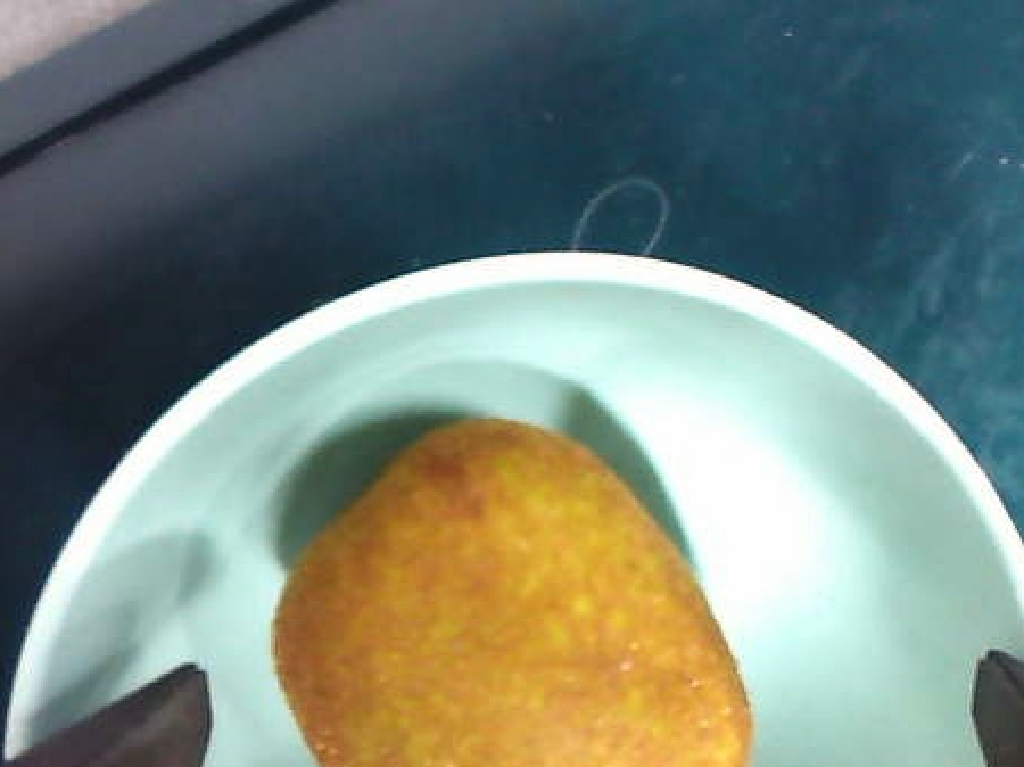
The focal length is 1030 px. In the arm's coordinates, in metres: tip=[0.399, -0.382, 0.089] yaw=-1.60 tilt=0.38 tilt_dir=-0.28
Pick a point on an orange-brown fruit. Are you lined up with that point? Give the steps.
Orange-brown fruit: at (506, 670)
Going straight down, the gripper lands at: (596, 665)
Error right in the picture ≈ -0.011 m
Error up in the picture ≈ 0.001 m
Picture right, in the arm's axes = (cos(yaw), sin(yaw)) = (cos(-1.60), sin(-1.60)) = (-0.029, -1.000)
Picture up, in the arm's axes = (-sin(yaw), cos(yaw)) = (1.000, -0.029)
Move = error right · picture right + error up · picture up = -0.011 · (-0.029, -1.000) + 0.001 · (1.000, -0.029) = (0.001, 0.011) m
New position = tip + move = (0.399, -0.382) + (0.001, 0.011) = (0.400, -0.371) m
Distance to move = √(0.001² + 0.011²) = 0.011 m
Lined up (within 0.02 m)? 0.011 < 0.02, so yes
